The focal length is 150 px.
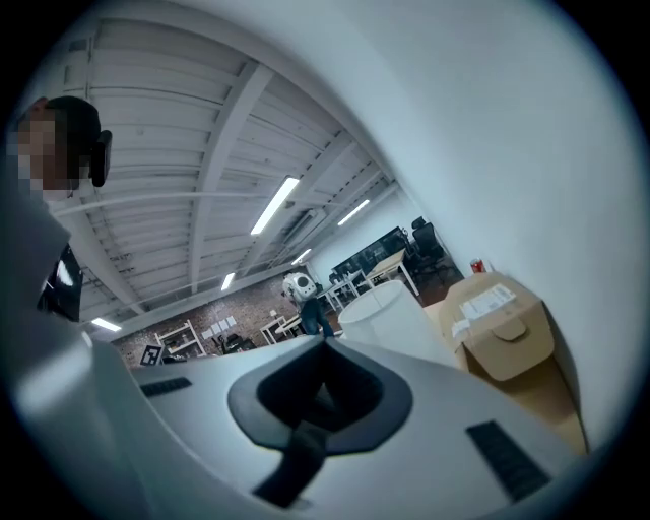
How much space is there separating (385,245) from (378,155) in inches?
105.89

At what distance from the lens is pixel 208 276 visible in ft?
12.00

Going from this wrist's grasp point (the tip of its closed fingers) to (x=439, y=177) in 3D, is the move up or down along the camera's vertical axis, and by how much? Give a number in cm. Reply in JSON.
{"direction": "up", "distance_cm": 44.2}

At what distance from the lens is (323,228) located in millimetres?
4810

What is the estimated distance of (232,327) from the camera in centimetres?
375.1

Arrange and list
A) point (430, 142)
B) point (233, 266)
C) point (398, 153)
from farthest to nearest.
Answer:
point (233, 266)
point (398, 153)
point (430, 142)

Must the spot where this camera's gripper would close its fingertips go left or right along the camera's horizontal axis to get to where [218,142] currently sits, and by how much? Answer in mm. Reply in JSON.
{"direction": "left", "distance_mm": 1004}

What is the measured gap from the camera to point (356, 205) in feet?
14.94

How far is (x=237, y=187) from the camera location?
80.72 inches

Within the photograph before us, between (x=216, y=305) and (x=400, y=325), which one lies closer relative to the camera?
(x=400, y=325)

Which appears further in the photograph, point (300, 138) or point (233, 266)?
point (233, 266)

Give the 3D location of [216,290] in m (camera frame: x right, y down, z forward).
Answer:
(-3.119, 0.955, 3.874)

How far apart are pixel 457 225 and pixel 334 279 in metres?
4.21

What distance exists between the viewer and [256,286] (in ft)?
14.96

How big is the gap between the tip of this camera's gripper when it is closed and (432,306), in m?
0.87

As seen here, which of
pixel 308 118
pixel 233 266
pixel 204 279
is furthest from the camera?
pixel 233 266

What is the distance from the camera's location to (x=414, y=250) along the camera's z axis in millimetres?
3011

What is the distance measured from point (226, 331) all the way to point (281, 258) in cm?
274.0

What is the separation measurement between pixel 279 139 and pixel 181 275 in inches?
152.69

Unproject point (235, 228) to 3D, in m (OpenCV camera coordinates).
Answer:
(-1.884, -0.632, 2.943)

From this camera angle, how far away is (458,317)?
347 millimetres

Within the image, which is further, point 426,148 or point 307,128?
point 307,128

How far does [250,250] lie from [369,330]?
14.666 ft

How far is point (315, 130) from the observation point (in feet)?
6.04

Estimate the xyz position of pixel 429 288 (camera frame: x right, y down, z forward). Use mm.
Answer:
(1886, 560, 2444)

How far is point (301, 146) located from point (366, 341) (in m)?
2.60

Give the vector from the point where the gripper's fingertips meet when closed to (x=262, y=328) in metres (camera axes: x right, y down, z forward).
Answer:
(-1.825, 2.031, 4.023)
